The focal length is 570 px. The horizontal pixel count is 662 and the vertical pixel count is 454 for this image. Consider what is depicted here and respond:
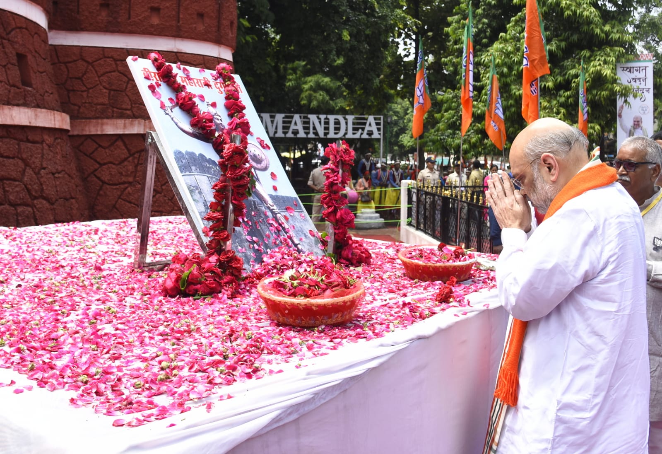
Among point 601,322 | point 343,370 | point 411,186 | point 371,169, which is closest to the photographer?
point 601,322

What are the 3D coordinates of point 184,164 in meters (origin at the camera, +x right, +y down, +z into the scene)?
(-1.15, -0.49, 4.46)

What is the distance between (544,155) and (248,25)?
1465 cm

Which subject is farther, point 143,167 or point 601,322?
point 143,167

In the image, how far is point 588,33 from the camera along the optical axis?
14.6m

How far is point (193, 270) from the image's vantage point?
386cm

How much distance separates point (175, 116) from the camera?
15.7ft

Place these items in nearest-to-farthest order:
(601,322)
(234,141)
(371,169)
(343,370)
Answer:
(601,322)
(343,370)
(234,141)
(371,169)

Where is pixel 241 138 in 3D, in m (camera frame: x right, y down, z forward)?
(-0.64, -0.63, 4.09)

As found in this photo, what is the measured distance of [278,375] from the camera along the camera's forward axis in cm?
240

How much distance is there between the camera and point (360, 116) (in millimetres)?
18250

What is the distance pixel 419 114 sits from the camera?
11.1 meters

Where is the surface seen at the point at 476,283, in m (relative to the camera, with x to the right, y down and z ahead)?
(1.04, 0.40, 4.05)

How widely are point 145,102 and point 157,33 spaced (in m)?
5.43

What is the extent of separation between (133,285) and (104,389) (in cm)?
195

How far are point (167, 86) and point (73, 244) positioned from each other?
82.4 inches

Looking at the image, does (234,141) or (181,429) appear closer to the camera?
(181,429)

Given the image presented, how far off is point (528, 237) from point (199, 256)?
2.45 meters

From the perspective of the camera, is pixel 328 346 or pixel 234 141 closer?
pixel 328 346

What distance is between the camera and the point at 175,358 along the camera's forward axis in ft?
8.82

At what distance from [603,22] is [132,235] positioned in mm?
13507

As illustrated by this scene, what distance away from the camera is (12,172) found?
24.9 ft

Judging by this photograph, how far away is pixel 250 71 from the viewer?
56.0 ft
